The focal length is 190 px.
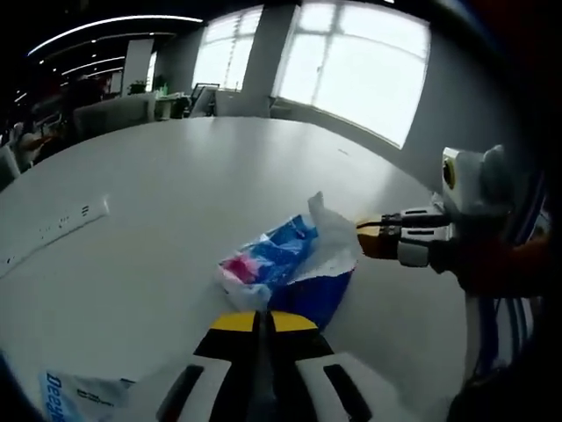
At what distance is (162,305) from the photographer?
4.91 inches

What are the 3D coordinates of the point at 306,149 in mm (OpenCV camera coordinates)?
(79, -189, 464)

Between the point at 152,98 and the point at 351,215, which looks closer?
the point at 351,215

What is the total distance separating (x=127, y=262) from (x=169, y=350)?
10.1cm

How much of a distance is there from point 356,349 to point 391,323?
2.07 inches

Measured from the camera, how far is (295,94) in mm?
2096

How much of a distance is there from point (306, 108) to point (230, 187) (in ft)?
7.530

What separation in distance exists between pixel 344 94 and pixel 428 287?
2217 millimetres

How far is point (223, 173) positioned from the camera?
0.297 m

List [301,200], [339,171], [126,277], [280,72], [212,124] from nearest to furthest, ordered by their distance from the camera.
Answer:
[126,277] → [301,200] → [339,171] → [212,124] → [280,72]

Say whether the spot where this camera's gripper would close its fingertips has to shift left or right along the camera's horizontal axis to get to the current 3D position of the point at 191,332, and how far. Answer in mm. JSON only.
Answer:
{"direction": "left", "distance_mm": 63}

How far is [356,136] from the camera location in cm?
177.6

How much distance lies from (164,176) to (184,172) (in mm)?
36

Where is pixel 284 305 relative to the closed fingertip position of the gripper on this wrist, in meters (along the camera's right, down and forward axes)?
(0.008, 0.006, -0.009)

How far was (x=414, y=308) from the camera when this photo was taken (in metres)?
0.158

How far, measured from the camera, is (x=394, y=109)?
4.446ft

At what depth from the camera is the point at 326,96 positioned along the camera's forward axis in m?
1.834

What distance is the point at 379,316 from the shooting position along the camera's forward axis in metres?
0.150

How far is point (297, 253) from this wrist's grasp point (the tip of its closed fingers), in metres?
0.038

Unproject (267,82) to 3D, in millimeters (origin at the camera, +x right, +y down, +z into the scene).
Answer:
(-126, -2030, 2164)

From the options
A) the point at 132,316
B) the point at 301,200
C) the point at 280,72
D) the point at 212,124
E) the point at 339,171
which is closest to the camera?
the point at 132,316

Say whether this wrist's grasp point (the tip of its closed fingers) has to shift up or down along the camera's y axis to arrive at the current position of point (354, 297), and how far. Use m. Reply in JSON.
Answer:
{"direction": "down", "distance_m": 0.026}

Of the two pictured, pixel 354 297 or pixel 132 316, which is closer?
pixel 132 316

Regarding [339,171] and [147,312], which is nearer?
[147,312]

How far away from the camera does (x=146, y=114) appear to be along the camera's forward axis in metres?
0.629

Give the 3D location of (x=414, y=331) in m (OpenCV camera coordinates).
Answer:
(0.151, 0.121, 0.134)

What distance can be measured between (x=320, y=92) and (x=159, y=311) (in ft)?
8.169
